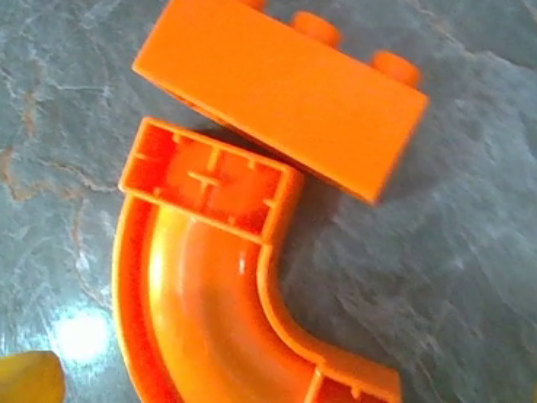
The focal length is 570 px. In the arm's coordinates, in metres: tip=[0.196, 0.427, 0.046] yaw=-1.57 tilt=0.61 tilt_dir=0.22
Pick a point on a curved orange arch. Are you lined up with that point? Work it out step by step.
Curved orange arch: pixel (205, 360)
Going straight down, the gripper lands at: (310, 364)
Offset right in the image ~ -0.021 m
Offset up in the image ~ 0.000 m
Image right, in the arm's axes = (cos(yaw), sin(yaw)) = (cos(-1.57), sin(-1.57)) = (0.001, -1.000)
Image up, in the arm's axes = (-sin(yaw), cos(yaw)) = (1.000, 0.001)
Move = offset right * image right + offset up * image up = -0.021 * (0.001, -1.000) + 0.000 * (1.000, 0.001) = (0.000, 0.021) m
Goal = tip + move = (0.196, 0.427) + (0.000, 0.021) = (0.196, 0.448) m
Distance to move = sqrt(0.000**2 + 0.021**2) = 0.021 m
Lined up (within 0.02 m)? 0.021 >= 0.02, so no
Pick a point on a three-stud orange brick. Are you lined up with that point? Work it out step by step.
Three-stud orange brick: pixel (278, 105)
Going straight down, the gripper lands at: (310, 364)
Offset right in the image ~ -0.003 m
Offset up in the image ~ 0.045 m
Image right, in the arm's axes = (cos(yaw), sin(yaw)) = (cos(-1.57), sin(-1.57)) = (0.001, -1.000)
Image up, in the arm's axes = (-sin(yaw), cos(yaw)) = (1.000, 0.001)
Move = offset right * image right + offset up * image up = -0.003 * (0.001, -1.000) + 0.045 * (1.000, 0.001) = (0.045, 0.003) m
Goal = tip + move = (0.196, 0.427) + (0.045, 0.003) = (0.241, 0.430) m
Distance to move = sqrt(0.045**2 + 0.003**2) = 0.045 m
Lined up (within 0.02 m)? 0.045 >= 0.02, so no
